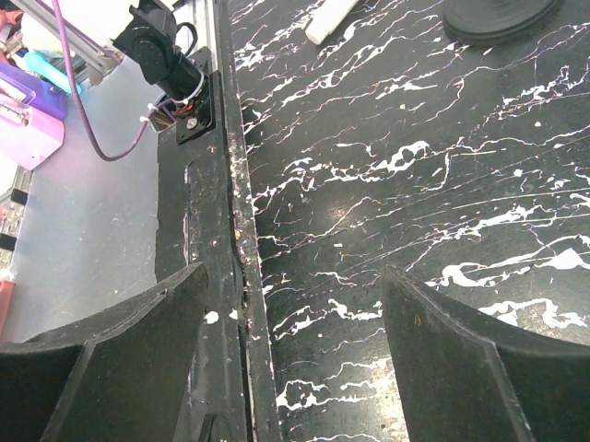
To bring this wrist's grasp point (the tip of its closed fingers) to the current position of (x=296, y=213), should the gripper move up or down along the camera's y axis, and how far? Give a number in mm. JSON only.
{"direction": "up", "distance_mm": 32}

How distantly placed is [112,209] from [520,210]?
0.551m

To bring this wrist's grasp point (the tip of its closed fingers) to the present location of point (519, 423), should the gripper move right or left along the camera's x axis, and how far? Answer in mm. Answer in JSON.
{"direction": "right", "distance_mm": 39}

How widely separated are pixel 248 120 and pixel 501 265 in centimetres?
36.0

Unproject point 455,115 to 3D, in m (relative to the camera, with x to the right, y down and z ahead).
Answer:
(0.155, -0.106, 0.347)

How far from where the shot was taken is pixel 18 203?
74.2 centimetres

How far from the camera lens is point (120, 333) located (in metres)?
0.077

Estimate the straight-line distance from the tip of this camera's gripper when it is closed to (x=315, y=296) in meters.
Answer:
0.202

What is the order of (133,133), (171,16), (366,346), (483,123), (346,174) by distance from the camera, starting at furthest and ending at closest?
1. (133,133)
2. (171,16)
3. (346,174)
4. (483,123)
5. (366,346)

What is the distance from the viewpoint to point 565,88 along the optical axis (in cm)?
30.7

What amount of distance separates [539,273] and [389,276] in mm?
195

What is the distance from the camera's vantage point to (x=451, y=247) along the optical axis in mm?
301

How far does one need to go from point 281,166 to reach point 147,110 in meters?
0.356

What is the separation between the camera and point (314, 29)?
1.538 feet

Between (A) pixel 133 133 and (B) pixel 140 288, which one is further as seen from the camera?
(A) pixel 133 133

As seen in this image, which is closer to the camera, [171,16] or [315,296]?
[315,296]

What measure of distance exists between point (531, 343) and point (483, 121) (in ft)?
1.033

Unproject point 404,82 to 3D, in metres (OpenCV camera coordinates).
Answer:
(0.119, -0.156, 0.393)

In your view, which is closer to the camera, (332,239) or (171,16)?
(332,239)

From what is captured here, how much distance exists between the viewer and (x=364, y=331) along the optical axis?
30.8 centimetres

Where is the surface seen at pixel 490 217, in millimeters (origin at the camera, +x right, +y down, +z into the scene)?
(161, -6, 295)

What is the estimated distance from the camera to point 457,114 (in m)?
0.346

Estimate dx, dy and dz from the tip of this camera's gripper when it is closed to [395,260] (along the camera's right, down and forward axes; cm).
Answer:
(9.0, 1.2, 17.0)

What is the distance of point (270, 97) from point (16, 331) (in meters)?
0.543

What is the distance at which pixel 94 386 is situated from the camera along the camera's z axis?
0.066 metres

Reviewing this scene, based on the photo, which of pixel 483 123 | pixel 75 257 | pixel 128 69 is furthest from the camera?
pixel 128 69

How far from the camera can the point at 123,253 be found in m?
0.512
